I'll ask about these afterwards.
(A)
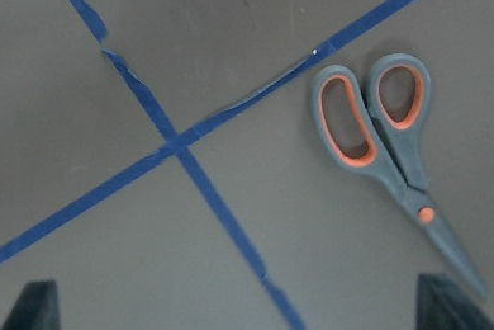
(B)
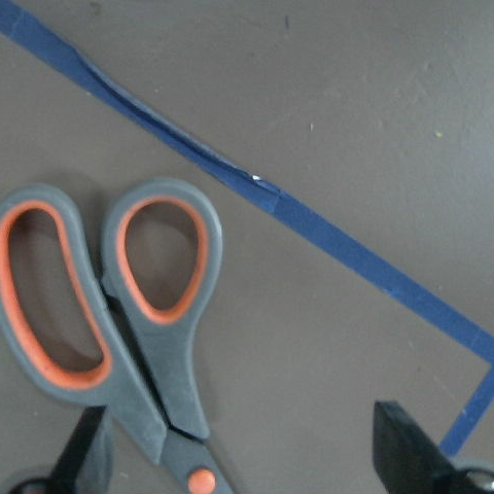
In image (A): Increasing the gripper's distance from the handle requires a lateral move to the left.
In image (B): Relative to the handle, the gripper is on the right.
